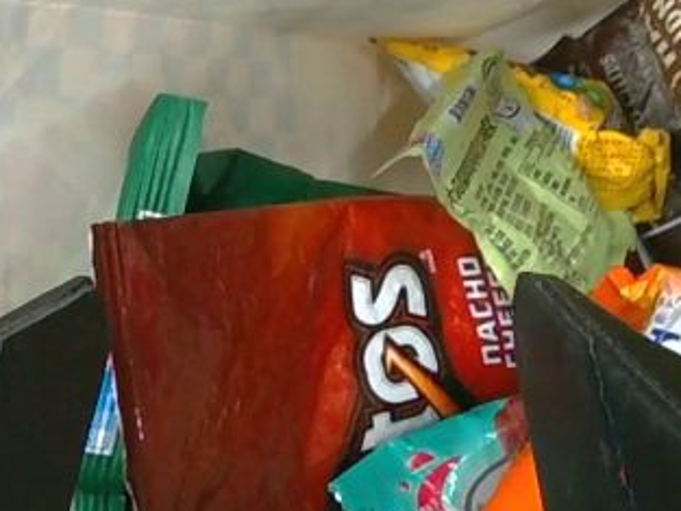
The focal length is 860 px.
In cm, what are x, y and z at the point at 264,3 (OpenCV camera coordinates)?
(-2.1, -6.9, 22.8)

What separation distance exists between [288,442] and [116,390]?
2.21 inches

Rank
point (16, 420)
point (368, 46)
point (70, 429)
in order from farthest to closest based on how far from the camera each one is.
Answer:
point (368, 46), point (70, 429), point (16, 420)

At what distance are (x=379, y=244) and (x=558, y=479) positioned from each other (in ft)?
0.420

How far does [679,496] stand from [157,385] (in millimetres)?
132

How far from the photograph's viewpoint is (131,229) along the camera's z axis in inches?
7.36

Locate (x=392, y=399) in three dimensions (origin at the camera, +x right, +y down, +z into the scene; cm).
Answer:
(1.5, 4.0, 24.3)

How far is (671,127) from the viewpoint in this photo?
0.993ft

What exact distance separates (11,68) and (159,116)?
0.121 feet

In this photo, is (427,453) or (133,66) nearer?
(133,66)

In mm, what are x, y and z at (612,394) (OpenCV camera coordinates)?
(31, 16, 98)

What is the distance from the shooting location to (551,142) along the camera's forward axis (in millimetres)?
277

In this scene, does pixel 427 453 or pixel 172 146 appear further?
pixel 427 453

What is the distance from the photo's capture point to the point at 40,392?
0.385 ft

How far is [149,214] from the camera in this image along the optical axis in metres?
0.198

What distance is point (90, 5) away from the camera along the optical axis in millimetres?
191

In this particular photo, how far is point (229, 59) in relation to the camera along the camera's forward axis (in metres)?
0.249

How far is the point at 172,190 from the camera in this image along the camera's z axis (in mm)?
201

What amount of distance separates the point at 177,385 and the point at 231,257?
0.109ft

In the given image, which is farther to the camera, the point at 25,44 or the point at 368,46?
the point at 368,46

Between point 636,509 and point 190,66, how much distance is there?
17.7cm

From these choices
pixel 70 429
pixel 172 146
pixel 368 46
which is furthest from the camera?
pixel 368 46

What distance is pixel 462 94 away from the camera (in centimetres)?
25.7
